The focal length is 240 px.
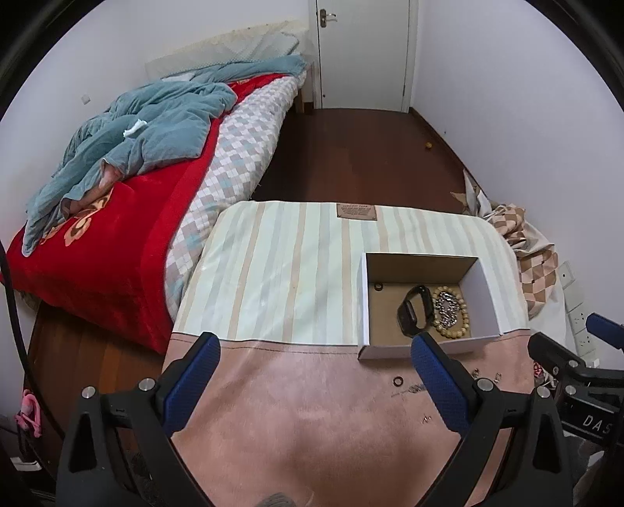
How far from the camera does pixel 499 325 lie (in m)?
0.23

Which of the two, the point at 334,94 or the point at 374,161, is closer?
the point at 374,161

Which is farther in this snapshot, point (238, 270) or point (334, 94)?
point (334, 94)

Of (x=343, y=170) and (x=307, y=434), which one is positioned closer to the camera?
(x=307, y=434)

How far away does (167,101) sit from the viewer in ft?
2.10

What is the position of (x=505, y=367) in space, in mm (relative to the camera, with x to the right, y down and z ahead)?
(291, 156, 251)

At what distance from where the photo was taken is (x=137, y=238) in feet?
1.16

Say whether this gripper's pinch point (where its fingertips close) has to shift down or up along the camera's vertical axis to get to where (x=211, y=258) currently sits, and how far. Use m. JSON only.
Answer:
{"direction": "up", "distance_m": 0.046}

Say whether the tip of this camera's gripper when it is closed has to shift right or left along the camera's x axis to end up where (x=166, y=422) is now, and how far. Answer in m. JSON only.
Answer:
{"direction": "left", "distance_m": 0.048}

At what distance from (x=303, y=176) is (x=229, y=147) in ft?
2.40

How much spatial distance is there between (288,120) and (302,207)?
1.79 metres

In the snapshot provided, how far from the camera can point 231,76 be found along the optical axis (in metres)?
1.23

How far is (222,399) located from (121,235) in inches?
14.41

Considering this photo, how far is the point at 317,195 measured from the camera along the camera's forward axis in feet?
3.85

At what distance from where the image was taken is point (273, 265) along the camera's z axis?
14.77 inches

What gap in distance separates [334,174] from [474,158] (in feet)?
2.86

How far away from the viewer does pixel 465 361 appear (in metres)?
0.27

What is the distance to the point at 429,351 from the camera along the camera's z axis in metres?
0.09

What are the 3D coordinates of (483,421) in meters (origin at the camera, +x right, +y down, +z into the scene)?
(0.050, 0.046, 0.045)

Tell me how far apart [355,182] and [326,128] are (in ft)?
2.51

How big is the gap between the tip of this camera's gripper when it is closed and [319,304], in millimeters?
205

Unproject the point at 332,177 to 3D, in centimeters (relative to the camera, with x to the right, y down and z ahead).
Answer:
(10.1, -48.1, 125.5)

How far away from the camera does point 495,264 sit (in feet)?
1.16

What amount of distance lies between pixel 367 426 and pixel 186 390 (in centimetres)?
24.9

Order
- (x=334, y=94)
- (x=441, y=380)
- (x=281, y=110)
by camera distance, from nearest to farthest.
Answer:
(x=441, y=380), (x=281, y=110), (x=334, y=94)

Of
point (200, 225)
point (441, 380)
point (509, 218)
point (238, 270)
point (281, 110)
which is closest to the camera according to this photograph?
point (441, 380)

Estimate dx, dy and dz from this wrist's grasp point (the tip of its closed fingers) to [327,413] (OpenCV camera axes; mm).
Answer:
(16, 145, 118)
